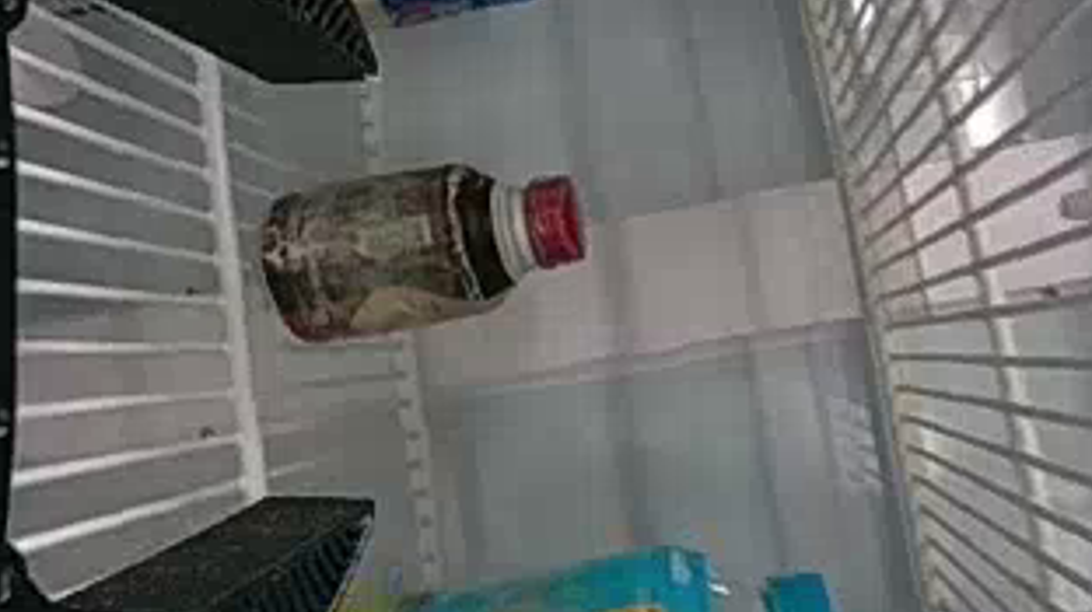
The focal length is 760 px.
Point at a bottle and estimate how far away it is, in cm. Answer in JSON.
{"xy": [397, 253], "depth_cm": 30.2}
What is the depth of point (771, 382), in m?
0.460
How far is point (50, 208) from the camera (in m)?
0.225
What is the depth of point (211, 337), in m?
0.280
